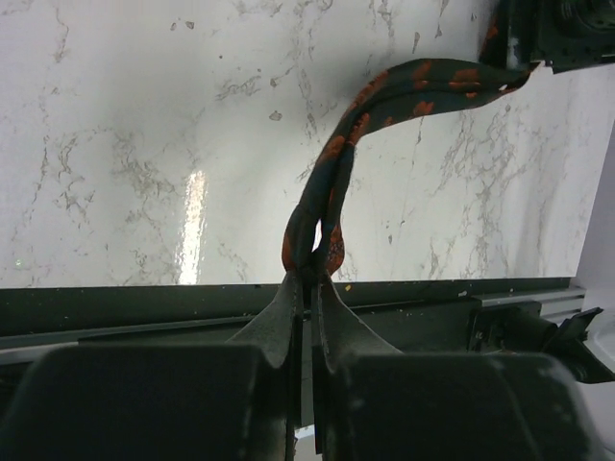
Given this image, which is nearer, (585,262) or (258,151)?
(258,151)

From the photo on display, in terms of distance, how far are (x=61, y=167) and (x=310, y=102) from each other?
0.190 m

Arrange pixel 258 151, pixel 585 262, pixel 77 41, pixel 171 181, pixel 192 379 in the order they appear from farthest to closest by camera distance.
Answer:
1. pixel 585 262
2. pixel 258 151
3. pixel 171 181
4. pixel 77 41
5. pixel 192 379

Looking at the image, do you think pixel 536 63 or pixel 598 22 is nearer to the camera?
pixel 598 22

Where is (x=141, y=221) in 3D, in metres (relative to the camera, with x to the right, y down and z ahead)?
(-0.118, -0.007, 0.260)

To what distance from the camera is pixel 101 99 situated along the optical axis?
0.232 m

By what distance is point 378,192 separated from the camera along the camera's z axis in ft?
1.246

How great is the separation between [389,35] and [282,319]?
0.338 m

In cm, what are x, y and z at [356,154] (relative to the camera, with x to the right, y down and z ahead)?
(4.1, -7.3, 35.5)

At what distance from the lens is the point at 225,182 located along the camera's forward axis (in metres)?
0.288

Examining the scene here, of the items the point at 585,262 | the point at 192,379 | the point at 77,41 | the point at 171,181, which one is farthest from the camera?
the point at 585,262

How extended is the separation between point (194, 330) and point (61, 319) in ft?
0.298

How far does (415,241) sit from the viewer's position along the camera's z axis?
42.7cm

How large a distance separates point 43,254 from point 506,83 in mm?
457

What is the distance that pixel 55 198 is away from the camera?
229 millimetres

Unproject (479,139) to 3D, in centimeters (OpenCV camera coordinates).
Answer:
(20.3, -11.3, 45.7)

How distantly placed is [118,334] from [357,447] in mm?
284

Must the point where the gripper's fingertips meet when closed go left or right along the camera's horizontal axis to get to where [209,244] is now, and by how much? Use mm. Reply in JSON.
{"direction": "left", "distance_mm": 78}

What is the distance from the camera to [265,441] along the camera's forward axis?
0.048 m

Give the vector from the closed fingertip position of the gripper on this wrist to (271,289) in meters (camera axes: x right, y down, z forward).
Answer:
(-0.035, 0.032, 0.184)

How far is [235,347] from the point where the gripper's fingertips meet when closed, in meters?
0.114

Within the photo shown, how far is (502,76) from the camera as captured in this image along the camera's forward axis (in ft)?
1.305

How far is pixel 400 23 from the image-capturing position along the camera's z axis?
1.163 feet

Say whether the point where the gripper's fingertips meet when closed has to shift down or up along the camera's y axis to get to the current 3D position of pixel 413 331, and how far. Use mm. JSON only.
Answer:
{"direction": "down", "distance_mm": 102}

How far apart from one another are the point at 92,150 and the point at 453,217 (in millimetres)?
383

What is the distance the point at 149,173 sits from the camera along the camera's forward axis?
256 mm
